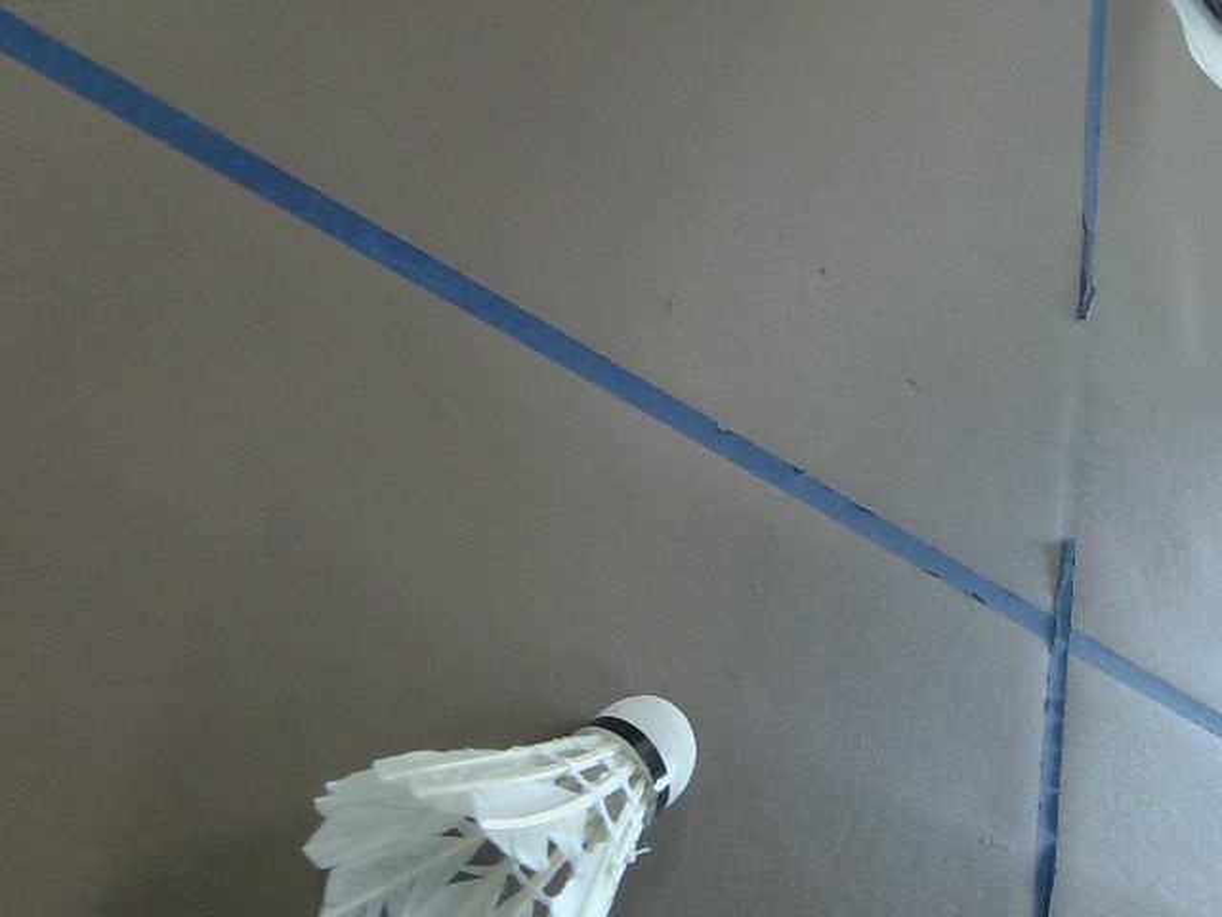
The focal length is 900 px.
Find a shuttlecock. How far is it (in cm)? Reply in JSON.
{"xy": [499, 822], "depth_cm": 15.6}
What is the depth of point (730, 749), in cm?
25.1
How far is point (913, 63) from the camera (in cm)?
38.4
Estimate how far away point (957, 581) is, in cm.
31.5
